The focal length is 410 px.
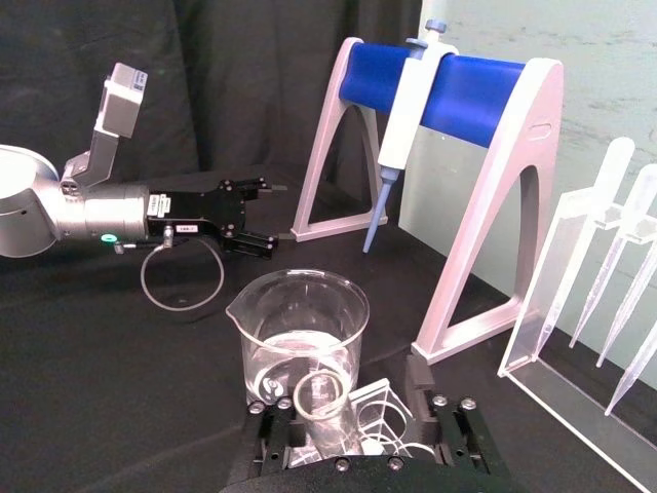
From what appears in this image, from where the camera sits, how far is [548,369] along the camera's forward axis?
0.388 meters

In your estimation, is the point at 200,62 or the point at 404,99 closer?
the point at 404,99

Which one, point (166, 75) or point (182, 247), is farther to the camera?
point (166, 75)

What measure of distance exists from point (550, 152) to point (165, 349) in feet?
1.311

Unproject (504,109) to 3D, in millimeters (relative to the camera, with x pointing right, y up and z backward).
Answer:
(145, 113, -328)

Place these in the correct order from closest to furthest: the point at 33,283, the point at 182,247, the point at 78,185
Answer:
the point at 78,185 < the point at 33,283 < the point at 182,247

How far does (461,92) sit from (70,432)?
0.437 metres

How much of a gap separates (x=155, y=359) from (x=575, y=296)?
70.9cm

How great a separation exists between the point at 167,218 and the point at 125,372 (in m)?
0.151

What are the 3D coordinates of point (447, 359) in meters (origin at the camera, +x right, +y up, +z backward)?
(0.121, -0.114, -0.407)

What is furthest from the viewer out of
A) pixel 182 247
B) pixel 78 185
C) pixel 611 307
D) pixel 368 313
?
pixel 611 307

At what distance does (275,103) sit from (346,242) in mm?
402

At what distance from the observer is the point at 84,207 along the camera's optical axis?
37.4 cm

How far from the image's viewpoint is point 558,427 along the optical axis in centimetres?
34.3

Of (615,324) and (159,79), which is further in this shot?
(159,79)

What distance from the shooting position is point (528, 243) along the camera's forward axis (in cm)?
40.6

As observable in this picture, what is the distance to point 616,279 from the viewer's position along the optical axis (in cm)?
67.0

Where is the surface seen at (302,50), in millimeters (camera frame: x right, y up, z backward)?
(-51, 396, -810)

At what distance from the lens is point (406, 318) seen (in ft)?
1.522

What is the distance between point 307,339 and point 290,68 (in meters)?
0.651

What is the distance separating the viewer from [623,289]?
0.663 metres

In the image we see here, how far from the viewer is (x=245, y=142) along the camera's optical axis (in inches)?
33.97

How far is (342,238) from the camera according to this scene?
2.035ft
